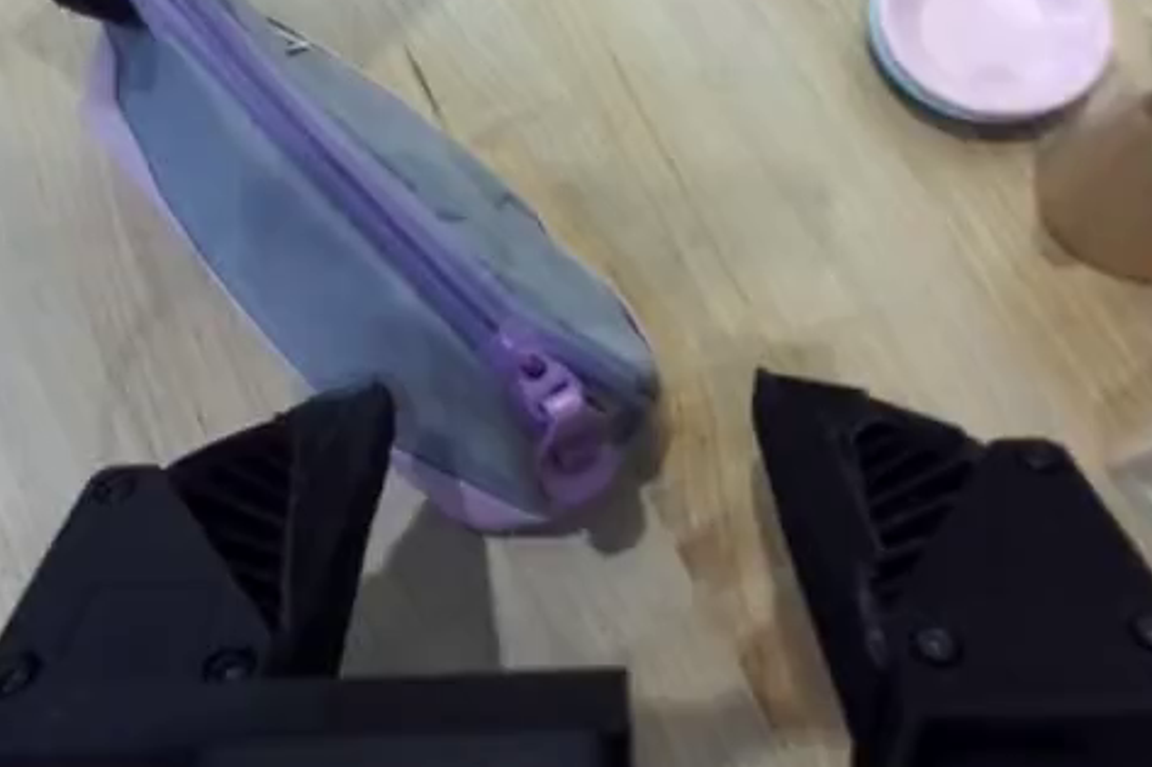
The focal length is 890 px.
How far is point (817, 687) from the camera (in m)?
0.258
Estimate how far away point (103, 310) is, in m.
0.295
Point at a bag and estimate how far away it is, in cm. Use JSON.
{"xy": [371, 244], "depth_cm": 20.1}
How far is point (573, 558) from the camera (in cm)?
27.0
